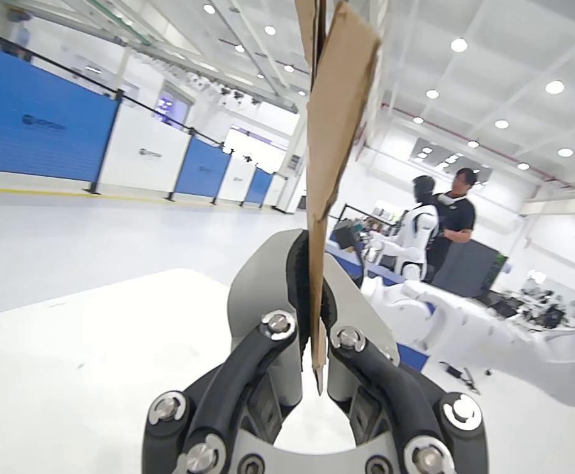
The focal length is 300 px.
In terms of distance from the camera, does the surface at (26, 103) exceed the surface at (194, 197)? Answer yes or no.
No

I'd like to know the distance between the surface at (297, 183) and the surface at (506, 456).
Around 5.84 metres.

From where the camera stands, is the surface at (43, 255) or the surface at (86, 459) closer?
That's the surface at (86, 459).

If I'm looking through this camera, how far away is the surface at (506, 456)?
Roughly 1.62 metres from the viewpoint.

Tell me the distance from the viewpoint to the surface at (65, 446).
The camera is 0.28 metres from the surface at (65, 446).

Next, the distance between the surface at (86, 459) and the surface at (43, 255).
The distance is about 2.01 metres.

